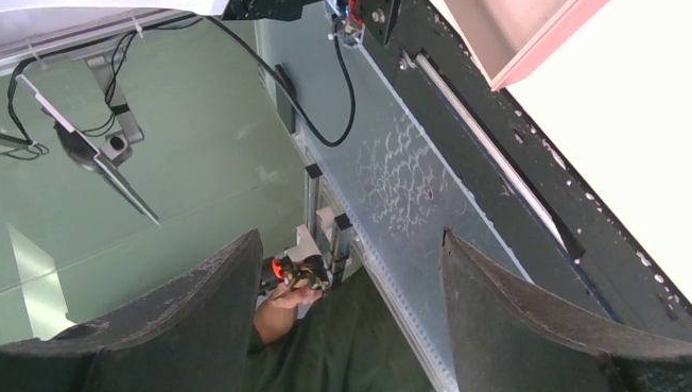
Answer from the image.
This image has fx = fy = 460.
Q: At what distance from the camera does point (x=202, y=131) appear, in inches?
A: Roughly 60.3 in.
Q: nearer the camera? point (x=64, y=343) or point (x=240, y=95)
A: point (x=64, y=343)
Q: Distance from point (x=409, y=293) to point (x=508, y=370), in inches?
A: That's roughly 25.4 in.
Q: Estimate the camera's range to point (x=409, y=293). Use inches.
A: 28.1 in or so.
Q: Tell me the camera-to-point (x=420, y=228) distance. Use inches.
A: About 23.0 in.
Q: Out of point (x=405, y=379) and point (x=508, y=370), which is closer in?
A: The closer one is point (x=508, y=370).
